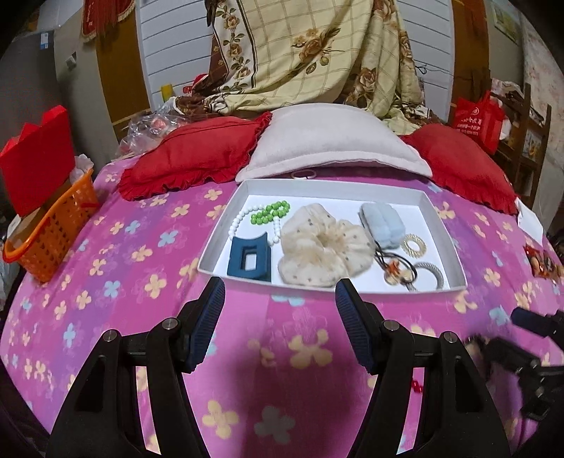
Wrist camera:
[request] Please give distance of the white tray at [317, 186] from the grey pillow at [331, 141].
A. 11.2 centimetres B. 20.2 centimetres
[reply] A. 11.2 centimetres
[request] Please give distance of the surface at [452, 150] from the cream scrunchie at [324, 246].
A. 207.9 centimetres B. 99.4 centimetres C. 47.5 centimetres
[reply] C. 47.5 centimetres
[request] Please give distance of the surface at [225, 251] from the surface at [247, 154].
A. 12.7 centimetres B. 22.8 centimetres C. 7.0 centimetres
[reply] B. 22.8 centimetres
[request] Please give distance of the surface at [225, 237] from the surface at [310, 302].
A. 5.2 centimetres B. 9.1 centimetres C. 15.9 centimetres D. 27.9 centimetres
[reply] C. 15.9 centimetres
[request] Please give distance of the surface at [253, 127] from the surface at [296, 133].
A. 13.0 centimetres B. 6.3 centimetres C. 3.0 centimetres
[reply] A. 13.0 centimetres
